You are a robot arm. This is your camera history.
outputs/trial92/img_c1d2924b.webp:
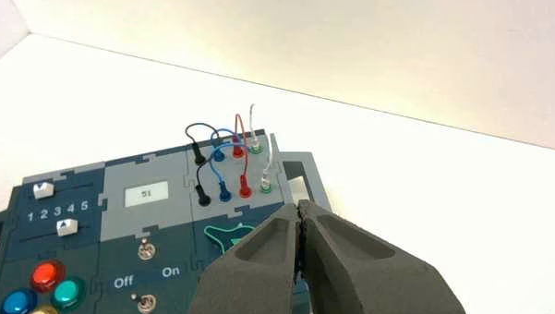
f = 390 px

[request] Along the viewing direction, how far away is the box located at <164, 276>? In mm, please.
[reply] 383mm
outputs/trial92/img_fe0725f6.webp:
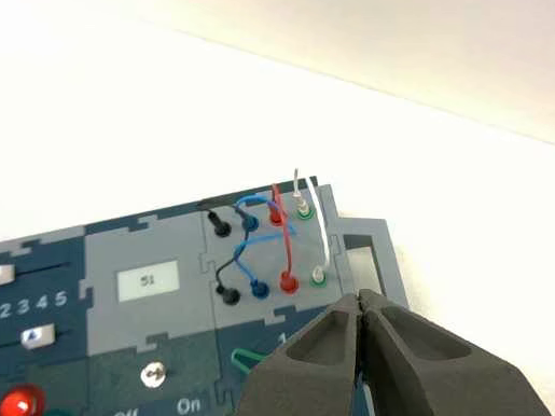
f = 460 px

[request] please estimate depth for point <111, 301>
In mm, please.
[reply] 373mm
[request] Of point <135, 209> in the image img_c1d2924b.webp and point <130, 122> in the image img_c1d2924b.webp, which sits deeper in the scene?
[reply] Point <130, 122> in the image img_c1d2924b.webp
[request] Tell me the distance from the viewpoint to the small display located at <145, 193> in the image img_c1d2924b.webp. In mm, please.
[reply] 444mm
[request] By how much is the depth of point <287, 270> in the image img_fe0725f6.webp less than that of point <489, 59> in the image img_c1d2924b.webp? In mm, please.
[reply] 132mm
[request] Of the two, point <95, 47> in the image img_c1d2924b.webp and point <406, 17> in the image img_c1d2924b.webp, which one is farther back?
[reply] Point <95, 47> in the image img_c1d2924b.webp
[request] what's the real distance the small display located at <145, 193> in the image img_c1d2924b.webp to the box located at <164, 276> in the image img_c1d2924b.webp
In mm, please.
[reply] 105mm
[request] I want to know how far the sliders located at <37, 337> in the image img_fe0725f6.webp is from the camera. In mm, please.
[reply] 356mm
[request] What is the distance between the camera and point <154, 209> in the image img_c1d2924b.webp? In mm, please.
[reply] 430mm
